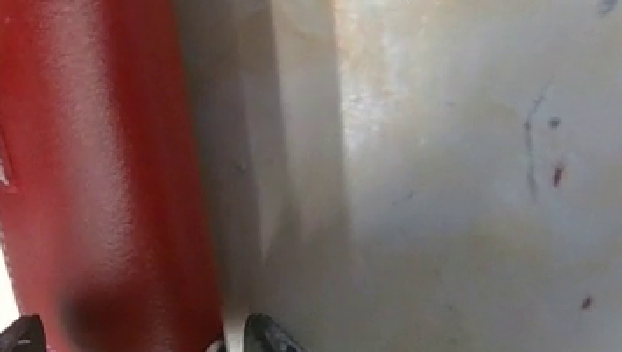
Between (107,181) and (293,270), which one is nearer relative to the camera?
(107,181)

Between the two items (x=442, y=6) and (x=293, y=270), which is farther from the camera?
(x=293, y=270)

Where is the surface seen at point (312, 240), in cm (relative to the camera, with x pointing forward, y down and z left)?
(13.5, 1.1, 0.0)

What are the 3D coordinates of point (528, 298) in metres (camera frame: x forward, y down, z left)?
(0.117, 0.018, -0.031)

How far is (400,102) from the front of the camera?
11.8cm

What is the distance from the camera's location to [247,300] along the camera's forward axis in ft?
0.489

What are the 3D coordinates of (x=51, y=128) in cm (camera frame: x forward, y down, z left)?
(11.8, -0.8, 4.2)

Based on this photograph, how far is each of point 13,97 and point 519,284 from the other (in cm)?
8.4

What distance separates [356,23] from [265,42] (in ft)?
0.057

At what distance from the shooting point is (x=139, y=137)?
0.390ft

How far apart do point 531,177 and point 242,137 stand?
50 millimetres

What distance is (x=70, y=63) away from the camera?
0.370ft

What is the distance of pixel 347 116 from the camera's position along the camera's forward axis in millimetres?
123

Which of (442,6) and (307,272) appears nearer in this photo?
(442,6)

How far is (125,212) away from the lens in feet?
0.400

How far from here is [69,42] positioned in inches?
4.39

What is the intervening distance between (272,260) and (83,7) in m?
0.058

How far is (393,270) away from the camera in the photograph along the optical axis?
128 mm

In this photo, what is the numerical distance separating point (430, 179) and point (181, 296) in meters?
0.046

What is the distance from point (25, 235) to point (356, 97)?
6.4 centimetres

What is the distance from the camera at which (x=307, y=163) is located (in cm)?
13.1
